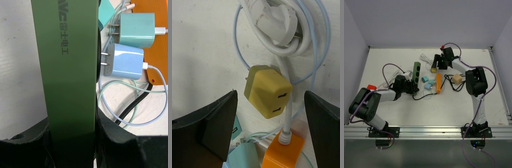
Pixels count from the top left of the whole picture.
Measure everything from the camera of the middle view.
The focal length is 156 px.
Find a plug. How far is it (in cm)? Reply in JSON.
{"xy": [267, 88], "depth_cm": 14.8}
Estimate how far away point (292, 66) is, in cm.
17.2
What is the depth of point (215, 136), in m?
0.094
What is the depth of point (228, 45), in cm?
20.6
